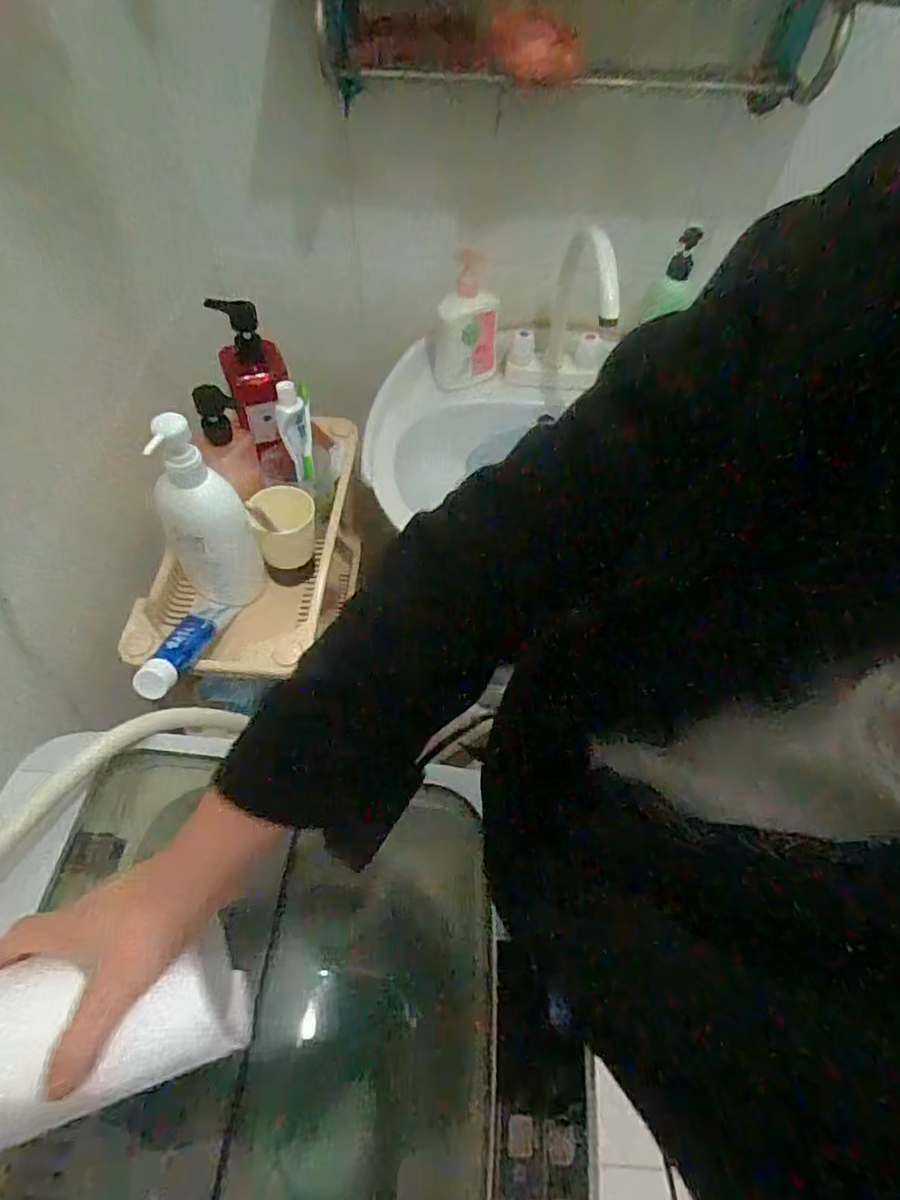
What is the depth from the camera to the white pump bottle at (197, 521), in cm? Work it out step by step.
Opposite edges: (154, 416), (247, 605)
Real span across the view ≈ 22.2 cm
Span in the image = √((247 - 154)² + (605 - 416)²) = 211 px
Focal length ≈ 610 px
Depth = focal length × real span / span in the image = 610 × 22.2 / 211 = 64.2 cm
